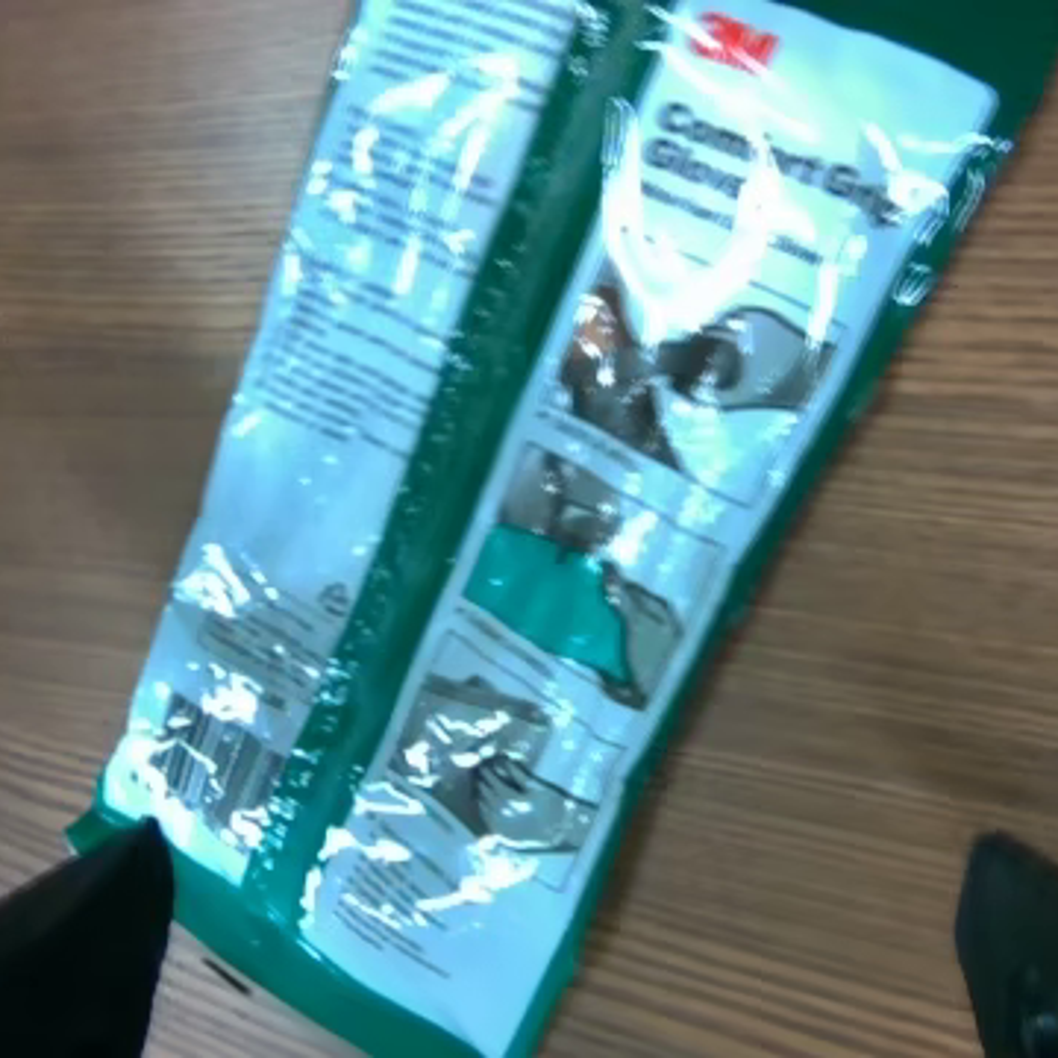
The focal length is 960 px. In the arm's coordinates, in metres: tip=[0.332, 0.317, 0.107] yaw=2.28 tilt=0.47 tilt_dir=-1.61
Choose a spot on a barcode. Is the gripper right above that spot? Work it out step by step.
Barcode: at (216, 765)
Going straight down, the gripper lands at: (754, 633)
Offset right in the picture: about -0.135 m
Offset up in the picture: about -0.046 m
Picture right, in the arm's axes = (cos(yaw), sin(yaw)) = (cos(2.28), sin(2.28)) = (-0.651, 0.759)
Picture up, in the arm's axes = (-sin(yaw), cos(yaw)) = (-0.759, -0.651)
Move = offset right * picture right + offset up * picture up = -0.135 * (-0.651, 0.759) + (-0.046) * (-0.759, -0.651) = (0.123, -0.073) m
Target = tip + move = (0.332, 0.317) + (0.123, -0.073) = (0.455, 0.244) m
Length of the move = sqrt(0.123^2 + (-0.073)^2) = 0.143 m
Lined up (within 0.02 m)? 0.143 >= 0.02, so no
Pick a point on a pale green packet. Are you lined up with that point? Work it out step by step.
Pale green packet: at (642, 195)
Going straight down, the gripper lands at: (754, 633)
Offset right in the picture: about -0.023 m
Offset up in the picture: about 0.088 m
Picture right, in the arm's axes = (cos(yaw), sin(yaw)) = (cos(2.28), sin(2.28)) = (-0.651, 0.759)
Picture up, in the arm's axes = (-sin(yaw), cos(yaw)) = (-0.759, -0.651)
Move = offset right * picture right + offset up * picture up = -0.023 * (-0.651, 0.759) + 0.088 * (-0.759, -0.651) = (-0.052, -0.075) m
Target = tip + move = (0.332, 0.317) + (-0.052, -0.075) = (0.280, 0.242) m
Length of the move = sqrt((-0.052)^2 + (-0.075)^2) = 0.091 m
Lined up (within 0.02 m)? 0.091 >= 0.02, so no
